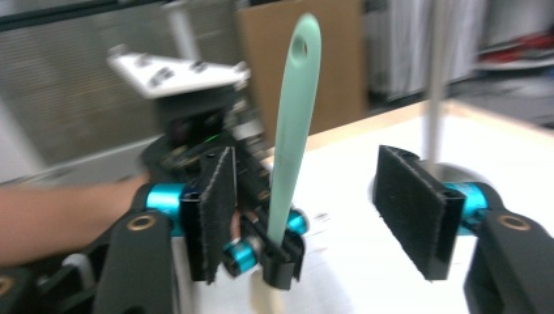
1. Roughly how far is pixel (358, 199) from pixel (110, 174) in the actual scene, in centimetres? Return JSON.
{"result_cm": 209.5}
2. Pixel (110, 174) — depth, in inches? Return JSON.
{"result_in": 79.8}
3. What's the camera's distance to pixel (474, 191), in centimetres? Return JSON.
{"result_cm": 7.6}
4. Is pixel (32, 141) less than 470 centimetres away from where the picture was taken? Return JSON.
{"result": true}
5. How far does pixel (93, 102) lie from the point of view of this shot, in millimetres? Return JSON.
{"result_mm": 2121}
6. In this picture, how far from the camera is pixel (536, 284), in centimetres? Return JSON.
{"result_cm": 4.8}
